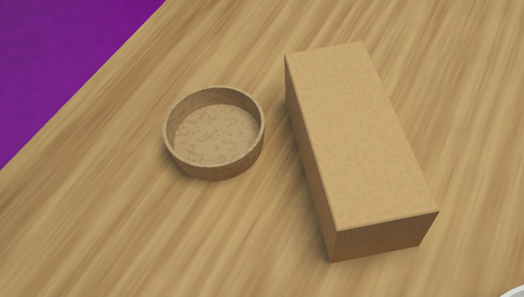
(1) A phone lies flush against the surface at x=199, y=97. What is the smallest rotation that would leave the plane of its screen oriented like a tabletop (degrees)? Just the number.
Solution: 86
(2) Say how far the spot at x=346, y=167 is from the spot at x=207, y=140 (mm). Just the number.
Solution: 97
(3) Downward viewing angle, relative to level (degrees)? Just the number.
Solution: 56
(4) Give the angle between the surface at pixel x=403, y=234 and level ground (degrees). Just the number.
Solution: 90
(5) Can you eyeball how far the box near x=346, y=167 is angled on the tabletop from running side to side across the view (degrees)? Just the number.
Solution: 80
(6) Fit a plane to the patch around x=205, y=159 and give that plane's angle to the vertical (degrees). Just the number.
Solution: 90
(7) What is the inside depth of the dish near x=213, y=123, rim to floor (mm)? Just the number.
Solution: 15
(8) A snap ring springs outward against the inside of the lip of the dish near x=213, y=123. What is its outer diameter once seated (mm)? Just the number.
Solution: 56
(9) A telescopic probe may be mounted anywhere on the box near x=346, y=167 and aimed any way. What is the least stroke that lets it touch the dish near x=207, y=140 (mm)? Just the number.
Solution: 18
